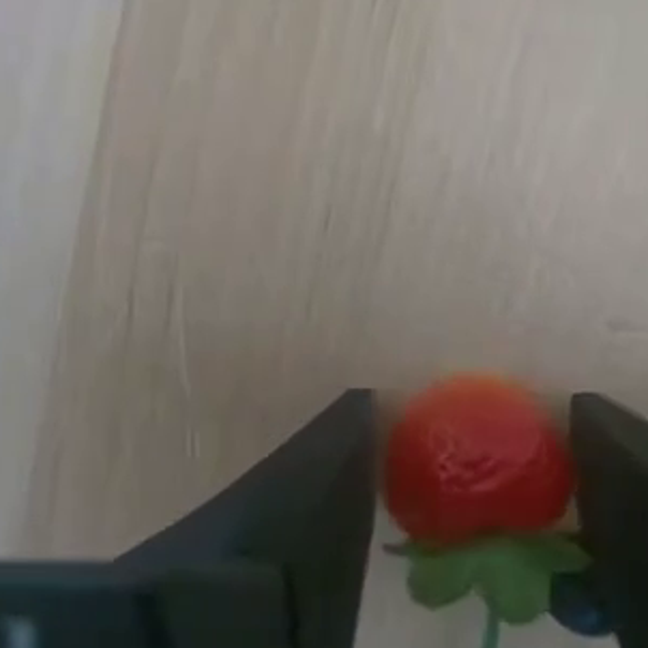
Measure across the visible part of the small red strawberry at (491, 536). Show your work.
Actual span ≈ 2.3 cm
Opposite edges: (408, 557), (558, 521)
Span in the image = √((558 − 408)² + (557 − 521)²) = 154 px
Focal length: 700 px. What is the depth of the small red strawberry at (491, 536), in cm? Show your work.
Distance = focal length × actual span ÷ span in the image = 700 × 2.3 ÷ 154 = 10.5 cm
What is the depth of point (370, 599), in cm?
11.3
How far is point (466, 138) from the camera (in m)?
0.107
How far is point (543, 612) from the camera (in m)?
0.103
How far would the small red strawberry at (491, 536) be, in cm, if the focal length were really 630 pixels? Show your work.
Distance = focal length × actual span ÷ span in the image = 630 × 2.3 ÷ 154 = 9.4 cm
